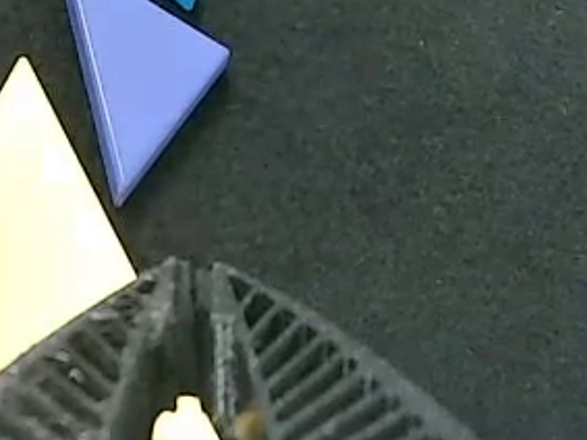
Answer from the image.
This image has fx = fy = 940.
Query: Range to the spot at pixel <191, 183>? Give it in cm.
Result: About 20.4cm from the camera.
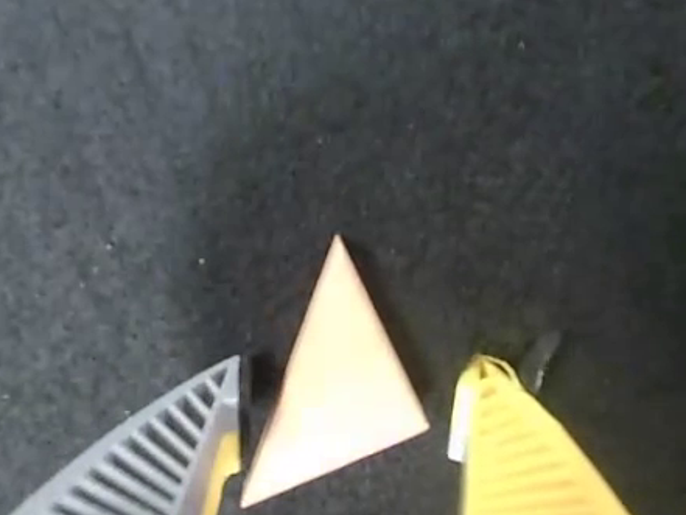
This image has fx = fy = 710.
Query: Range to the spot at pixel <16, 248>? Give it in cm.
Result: About 11.0cm from the camera.
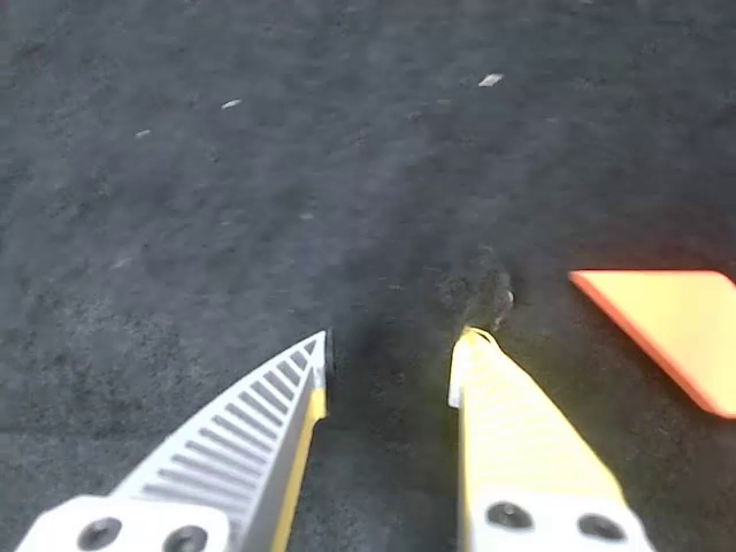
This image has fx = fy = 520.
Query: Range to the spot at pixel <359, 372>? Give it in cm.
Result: About 13.5cm from the camera.
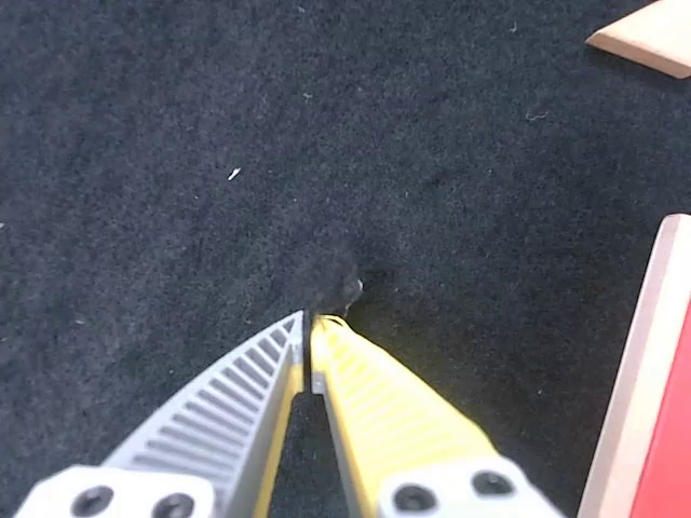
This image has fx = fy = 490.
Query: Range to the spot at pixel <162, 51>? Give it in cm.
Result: About 14.0cm from the camera.
